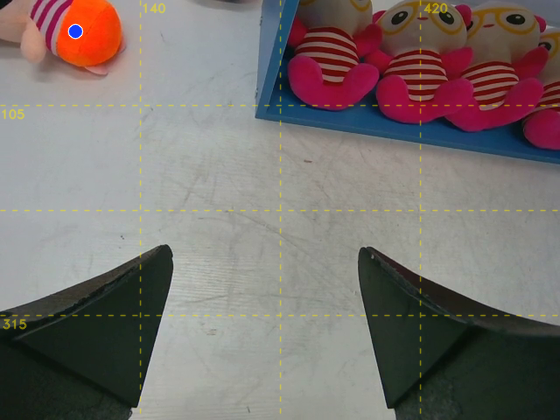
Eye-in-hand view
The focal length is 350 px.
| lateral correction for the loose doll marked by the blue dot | 0.22 m left. |
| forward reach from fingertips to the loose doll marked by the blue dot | 0.30 m. |
